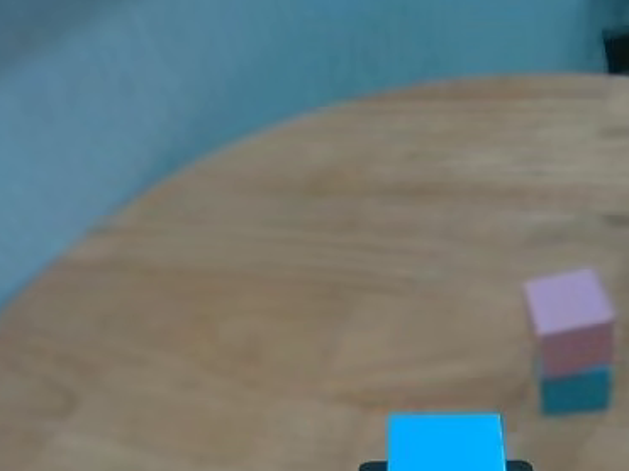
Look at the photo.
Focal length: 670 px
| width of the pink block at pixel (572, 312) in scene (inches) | 1.2 |
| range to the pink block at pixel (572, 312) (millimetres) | 263 |
